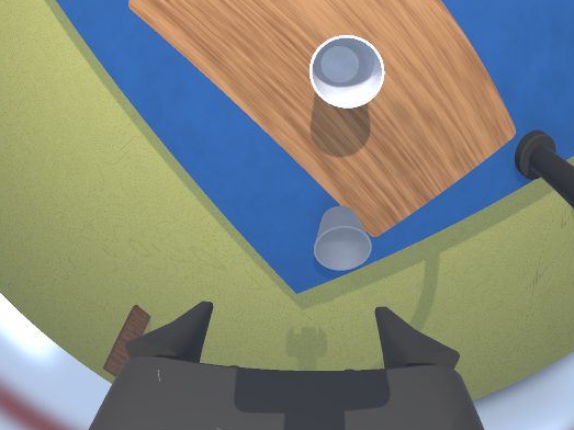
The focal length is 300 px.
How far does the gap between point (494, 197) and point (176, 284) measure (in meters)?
1.95

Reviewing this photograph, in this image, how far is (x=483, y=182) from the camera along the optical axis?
0.46m

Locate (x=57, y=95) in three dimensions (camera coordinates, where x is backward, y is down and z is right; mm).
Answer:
(-1248, -644, -1266)

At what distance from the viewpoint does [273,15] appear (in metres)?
0.35

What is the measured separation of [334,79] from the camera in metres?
0.39

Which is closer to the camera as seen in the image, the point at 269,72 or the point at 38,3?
the point at 269,72

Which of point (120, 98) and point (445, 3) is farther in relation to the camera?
point (120, 98)

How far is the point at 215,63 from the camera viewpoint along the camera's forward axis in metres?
0.39

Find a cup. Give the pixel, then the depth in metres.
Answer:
(347, 71), 0.383 metres

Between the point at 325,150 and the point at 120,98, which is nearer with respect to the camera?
the point at 325,150

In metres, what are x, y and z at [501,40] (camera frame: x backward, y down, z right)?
(-0.324, -0.261, 0.324)

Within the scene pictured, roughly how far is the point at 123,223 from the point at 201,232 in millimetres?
529

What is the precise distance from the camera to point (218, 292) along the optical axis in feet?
6.43

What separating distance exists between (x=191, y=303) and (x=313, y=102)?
6.467ft

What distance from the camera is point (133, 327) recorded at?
2030 mm

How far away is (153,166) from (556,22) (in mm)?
1642

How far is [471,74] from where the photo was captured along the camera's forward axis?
0.36m

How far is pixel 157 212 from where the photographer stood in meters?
1.63
